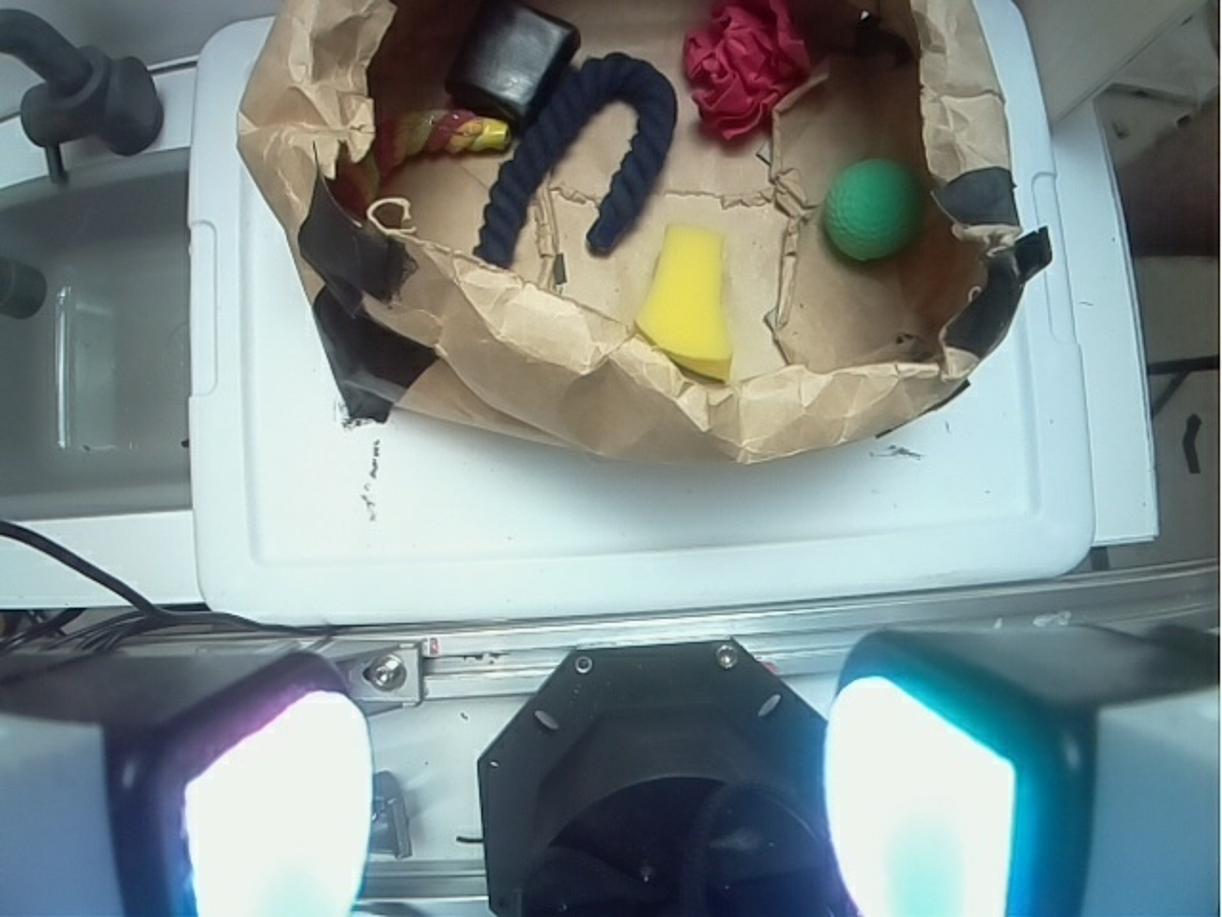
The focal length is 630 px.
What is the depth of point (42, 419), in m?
0.286
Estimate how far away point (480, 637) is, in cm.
27.6
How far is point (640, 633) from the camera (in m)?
0.276
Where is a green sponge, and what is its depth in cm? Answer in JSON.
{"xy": [871, 211], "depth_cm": 25.2}
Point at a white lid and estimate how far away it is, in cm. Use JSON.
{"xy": [573, 518], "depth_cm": 27.8}
